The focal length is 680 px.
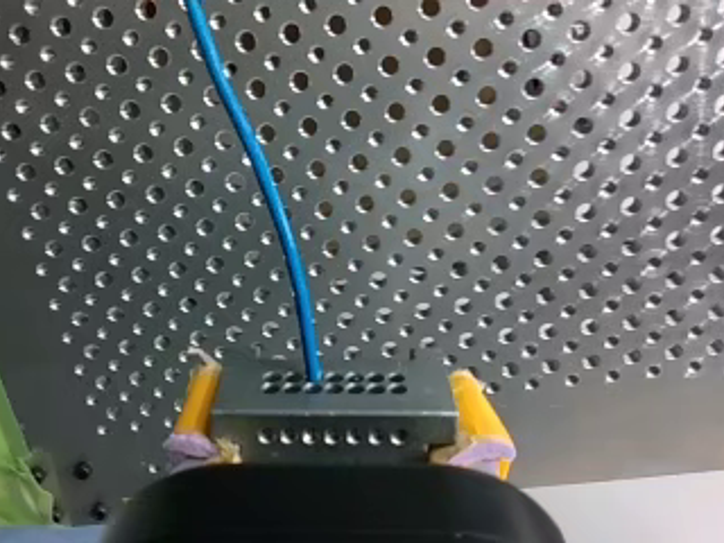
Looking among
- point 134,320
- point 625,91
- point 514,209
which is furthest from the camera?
point 134,320

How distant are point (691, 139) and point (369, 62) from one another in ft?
0.478

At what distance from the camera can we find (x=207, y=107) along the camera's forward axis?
0.311 m

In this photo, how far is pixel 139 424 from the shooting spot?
1.262 feet

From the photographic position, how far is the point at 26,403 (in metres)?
0.379

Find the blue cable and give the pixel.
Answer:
(281, 213)

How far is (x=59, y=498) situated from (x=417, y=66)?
1.064 ft

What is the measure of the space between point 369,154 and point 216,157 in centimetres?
7.3

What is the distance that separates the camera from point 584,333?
0.350 m

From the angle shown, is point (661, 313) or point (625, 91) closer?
point (625, 91)

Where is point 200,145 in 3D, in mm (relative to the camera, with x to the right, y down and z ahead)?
(-76, -59, 318)

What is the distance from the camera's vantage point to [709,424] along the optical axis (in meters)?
0.368

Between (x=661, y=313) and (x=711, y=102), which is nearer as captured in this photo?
(x=711, y=102)

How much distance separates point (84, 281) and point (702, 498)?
0.356 metres

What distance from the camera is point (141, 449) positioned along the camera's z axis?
38.8cm

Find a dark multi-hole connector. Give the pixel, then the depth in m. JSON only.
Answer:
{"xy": [335, 419], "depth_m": 0.114}

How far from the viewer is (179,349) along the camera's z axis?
14.22 inches

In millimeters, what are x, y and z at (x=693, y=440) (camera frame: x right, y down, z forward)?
(176, 90, 372)

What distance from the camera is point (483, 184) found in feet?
1.056
